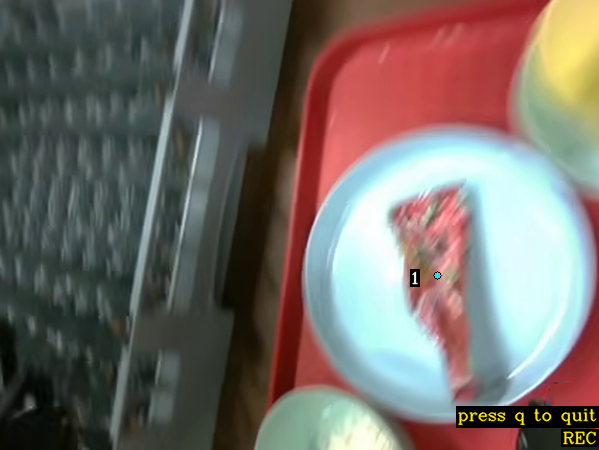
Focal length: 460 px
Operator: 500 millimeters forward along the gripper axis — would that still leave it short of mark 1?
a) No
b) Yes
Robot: a
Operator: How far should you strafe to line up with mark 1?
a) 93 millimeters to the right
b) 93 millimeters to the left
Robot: a
